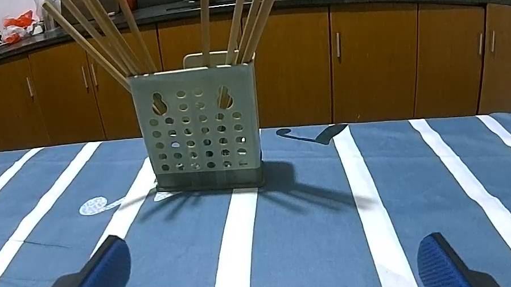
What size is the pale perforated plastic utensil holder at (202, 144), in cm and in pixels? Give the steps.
Physical span ≈ 15.9 cm
Edge pixels: (190, 55), (202, 189)
Apparent span = sqrt((202 - 190)^2 + (189 - 55)^2) = 135 px
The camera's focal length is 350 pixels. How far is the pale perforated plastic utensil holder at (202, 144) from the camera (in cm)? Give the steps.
Depth = focal length * physical span / apparent span = 350 * 15.9 / 135 = 41.2 cm
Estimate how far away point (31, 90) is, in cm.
154.9
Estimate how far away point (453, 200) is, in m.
0.34
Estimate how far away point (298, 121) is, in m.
1.68
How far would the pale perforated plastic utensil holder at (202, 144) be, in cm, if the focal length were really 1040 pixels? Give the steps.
Depth = focal length * physical span / apparent span = 1040 * 15.9 / 135 = 122.5 cm
